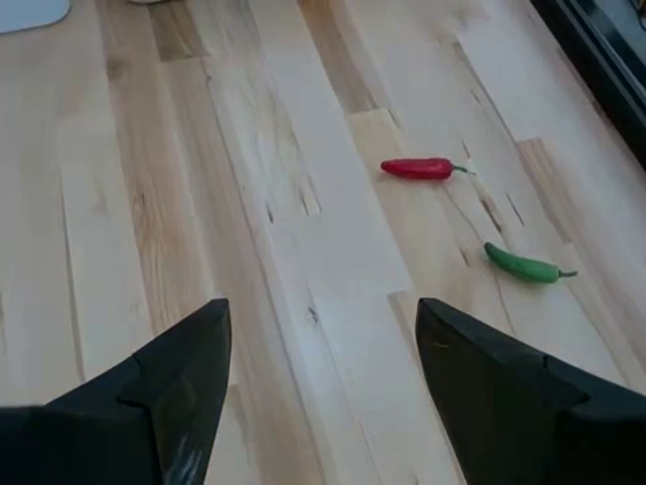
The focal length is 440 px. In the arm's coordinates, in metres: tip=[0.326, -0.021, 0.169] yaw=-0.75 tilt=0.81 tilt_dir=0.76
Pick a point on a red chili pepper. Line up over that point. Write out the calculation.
Red chili pepper: at (420, 169)
Spot straight below the gripper: (285, 399)
Gap right in the image ≈ 0.100 m
Gap up in the image ≈ 0.161 m
Image right, in the arm's axes = (cos(yaw), sin(yaw)) = (cos(-0.75), sin(-0.75)) = (0.732, -0.682)
Image up, in the arm's axes = (-sin(yaw), cos(yaw)) = (0.682, 0.732)
Move = gap right · image right + gap up · image up = 0.100 · (0.732, -0.682) + 0.161 · (0.682, 0.732) = (0.183, 0.050) m
Goal = tip + move = (0.326, -0.021) + (0.183, 0.050) = (0.509, 0.029) m
Distance to move = √(0.183² + 0.050²) = 0.190 m
Lined up before the move (within 0.02 m)? 0.190 ≥ 0.02, so no
